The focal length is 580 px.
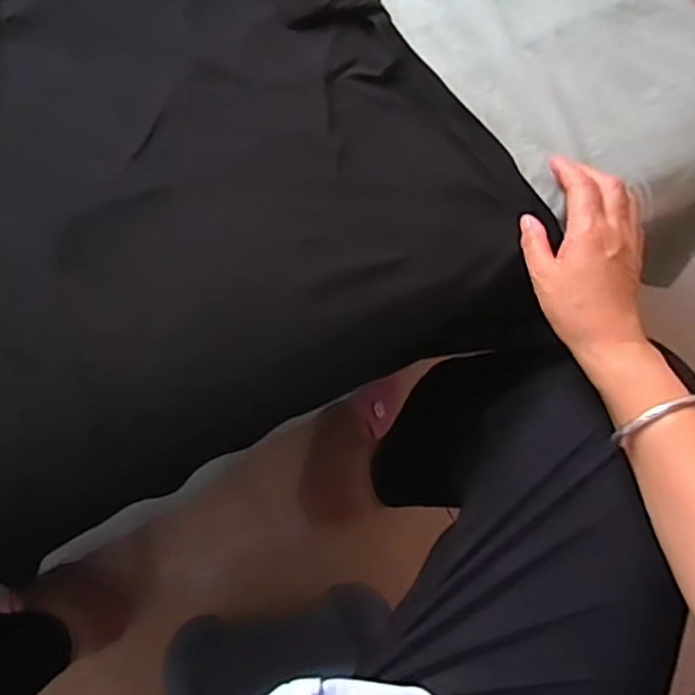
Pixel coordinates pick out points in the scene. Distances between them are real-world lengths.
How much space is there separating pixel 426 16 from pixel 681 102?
0.23m

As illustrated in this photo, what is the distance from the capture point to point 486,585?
0.49 m

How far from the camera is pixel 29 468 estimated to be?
1.288 ft

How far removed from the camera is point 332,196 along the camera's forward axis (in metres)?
0.46

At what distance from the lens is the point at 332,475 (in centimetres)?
80.4

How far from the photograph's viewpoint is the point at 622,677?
1.579ft

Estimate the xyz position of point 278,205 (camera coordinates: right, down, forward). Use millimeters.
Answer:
(-58, -117, 455)

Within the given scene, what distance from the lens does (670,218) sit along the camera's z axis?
2.171 ft

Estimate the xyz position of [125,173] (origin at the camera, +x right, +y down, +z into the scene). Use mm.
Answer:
(-171, -135, 410)

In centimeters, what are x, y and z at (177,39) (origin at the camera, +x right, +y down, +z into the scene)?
(-14.1, -25.7, 43.6)

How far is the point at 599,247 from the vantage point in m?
0.43

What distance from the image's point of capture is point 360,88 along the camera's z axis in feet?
1.50

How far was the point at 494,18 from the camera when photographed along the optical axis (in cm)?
50.0

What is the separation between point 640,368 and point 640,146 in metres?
0.21

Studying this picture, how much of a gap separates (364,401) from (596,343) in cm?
45.0

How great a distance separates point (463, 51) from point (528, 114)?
79 millimetres

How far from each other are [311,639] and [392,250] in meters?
0.52

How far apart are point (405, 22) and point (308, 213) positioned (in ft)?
0.65
